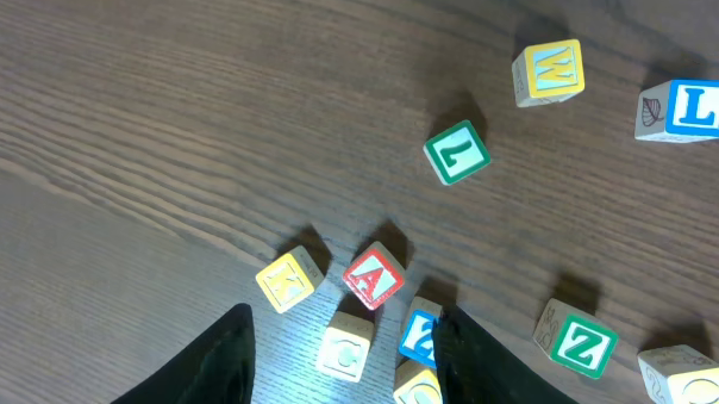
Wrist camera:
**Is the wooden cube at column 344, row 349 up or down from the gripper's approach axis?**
down

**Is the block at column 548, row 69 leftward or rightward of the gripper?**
right

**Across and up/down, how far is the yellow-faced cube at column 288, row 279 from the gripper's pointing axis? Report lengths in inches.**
left 1.3 in; down 3.5 in

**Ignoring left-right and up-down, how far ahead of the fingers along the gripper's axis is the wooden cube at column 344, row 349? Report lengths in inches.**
approximately 4.1 in

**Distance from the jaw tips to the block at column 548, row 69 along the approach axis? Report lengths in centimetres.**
approximately 15.9 cm

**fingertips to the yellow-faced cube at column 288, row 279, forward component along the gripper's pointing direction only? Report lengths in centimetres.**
approximately 12.8 cm

